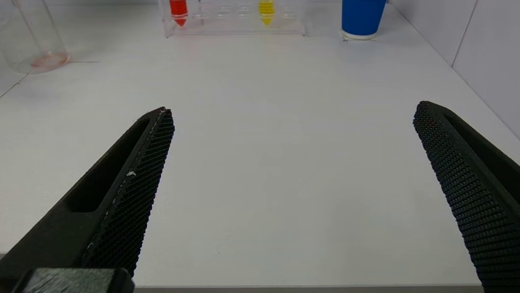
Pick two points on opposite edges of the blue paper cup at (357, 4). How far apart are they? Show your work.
Actual span ≈ 6.2 cm
Endpoints: (342, 4), (384, 5)
Apparent span = √((384 - 342)² + (5 - 4)²) = 42 px
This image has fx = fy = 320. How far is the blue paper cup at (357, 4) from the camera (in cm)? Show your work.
Distance = focal length · actual span / apparent span = 320 · 6.2 / 42 = 47.2 cm
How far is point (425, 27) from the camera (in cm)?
51.6
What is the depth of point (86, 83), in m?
0.415
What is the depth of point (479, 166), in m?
0.087
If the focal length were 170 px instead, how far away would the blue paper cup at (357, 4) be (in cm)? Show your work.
Distance = focal length · actual span / apparent span = 170 · 6.2 / 42 = 25.1 cm
